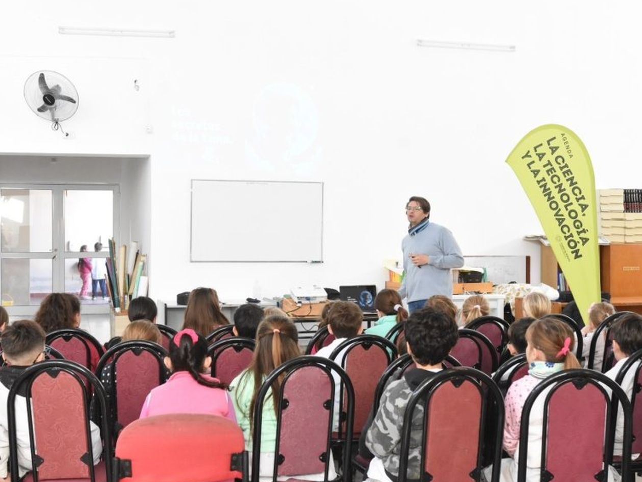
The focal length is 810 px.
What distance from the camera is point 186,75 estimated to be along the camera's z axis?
8024 millimetres

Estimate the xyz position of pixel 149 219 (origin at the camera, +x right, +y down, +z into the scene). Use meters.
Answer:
(-1.72, -0.21, 8.08)

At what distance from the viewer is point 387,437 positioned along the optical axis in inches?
112

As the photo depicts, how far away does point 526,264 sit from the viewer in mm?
8832

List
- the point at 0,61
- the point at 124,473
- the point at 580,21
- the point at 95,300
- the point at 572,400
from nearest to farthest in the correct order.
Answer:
the point at 124,473
the point at 572,400
the point at 0,61
the point at 580,21
the point at 95,300

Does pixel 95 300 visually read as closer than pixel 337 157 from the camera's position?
No

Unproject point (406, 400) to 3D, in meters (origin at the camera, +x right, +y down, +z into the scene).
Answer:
(0.29, 0.55, 2.80)

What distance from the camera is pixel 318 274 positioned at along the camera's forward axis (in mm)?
8379

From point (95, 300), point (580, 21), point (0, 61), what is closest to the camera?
point (0, 61)

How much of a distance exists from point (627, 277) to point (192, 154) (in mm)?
4682

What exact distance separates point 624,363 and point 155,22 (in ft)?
19.9

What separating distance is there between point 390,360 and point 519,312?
468 cm

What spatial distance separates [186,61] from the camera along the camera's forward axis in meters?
8.02

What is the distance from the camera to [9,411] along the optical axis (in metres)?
2.85

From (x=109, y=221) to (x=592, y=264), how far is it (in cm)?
783

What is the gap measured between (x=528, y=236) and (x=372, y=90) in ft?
7.53

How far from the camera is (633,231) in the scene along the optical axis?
28.3 ft

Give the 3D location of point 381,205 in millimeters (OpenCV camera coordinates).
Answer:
(629, -372, 8509)

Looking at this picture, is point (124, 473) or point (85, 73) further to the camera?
point (85, 73)

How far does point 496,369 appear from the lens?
422 cm

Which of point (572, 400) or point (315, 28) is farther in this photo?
point (315, 28)

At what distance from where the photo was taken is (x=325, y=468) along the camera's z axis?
3.06 metres

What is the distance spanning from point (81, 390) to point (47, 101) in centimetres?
525
